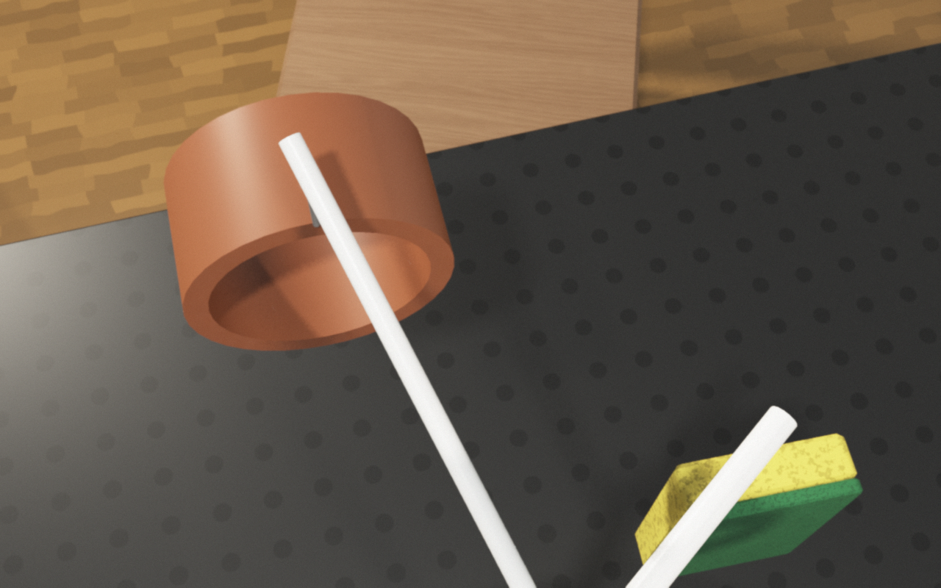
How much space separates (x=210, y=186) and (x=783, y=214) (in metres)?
0.520

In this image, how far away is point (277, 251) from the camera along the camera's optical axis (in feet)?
1.412

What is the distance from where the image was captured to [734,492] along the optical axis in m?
0.336

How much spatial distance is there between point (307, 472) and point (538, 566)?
0.499ft

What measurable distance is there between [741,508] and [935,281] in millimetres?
394

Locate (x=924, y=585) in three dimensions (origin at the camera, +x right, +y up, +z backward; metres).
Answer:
(0.270, -0.174, -0.675)

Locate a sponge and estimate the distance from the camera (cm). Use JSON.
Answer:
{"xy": [764, 508], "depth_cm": 44.0}

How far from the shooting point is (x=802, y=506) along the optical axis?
1.461 ft

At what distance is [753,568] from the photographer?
67.7 centimetres

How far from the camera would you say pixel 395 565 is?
675 mm

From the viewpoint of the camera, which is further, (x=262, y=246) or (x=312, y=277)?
(x=312, y=277)

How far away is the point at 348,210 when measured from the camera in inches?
13.68

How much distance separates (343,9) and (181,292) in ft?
3.699

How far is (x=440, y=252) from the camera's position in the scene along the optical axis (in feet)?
1.250

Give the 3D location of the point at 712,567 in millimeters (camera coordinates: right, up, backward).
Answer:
(114, -128, -532)

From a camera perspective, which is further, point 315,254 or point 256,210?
point 315,254

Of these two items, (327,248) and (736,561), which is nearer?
(327,248)

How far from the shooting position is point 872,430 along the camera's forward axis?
716mm
